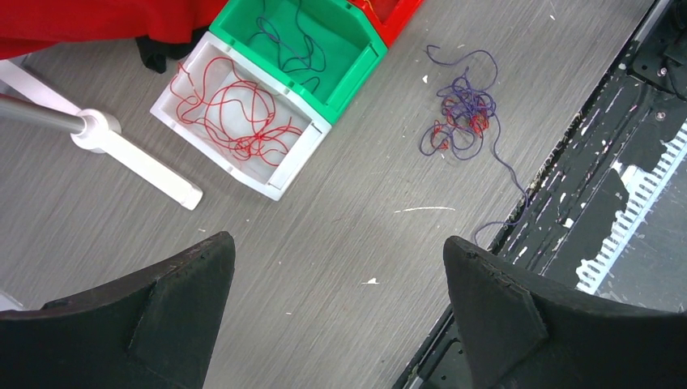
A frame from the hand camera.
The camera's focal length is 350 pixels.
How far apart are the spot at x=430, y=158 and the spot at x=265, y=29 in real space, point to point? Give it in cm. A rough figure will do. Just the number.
29
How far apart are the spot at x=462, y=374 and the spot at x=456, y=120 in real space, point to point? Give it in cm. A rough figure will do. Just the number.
33
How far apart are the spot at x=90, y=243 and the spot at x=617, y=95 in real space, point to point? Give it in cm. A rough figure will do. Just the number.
75
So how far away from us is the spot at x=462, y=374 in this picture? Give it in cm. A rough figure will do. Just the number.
45
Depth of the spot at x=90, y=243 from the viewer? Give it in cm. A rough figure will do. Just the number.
50
